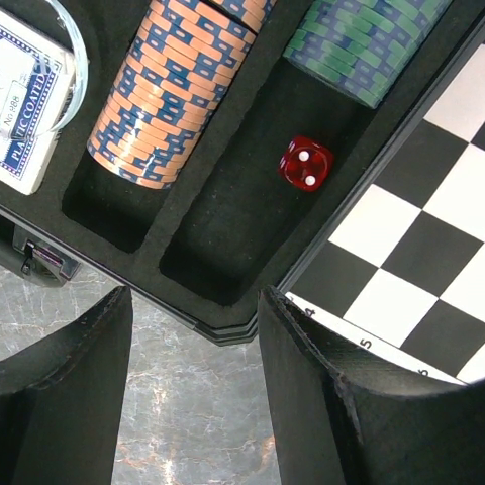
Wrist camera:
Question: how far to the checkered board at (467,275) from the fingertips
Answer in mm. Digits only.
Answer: 164

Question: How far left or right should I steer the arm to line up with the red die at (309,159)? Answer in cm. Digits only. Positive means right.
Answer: 4.8

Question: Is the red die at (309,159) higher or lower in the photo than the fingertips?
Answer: higher

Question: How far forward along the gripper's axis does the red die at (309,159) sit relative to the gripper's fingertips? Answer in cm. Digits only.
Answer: 6.0

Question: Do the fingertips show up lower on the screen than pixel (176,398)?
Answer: no

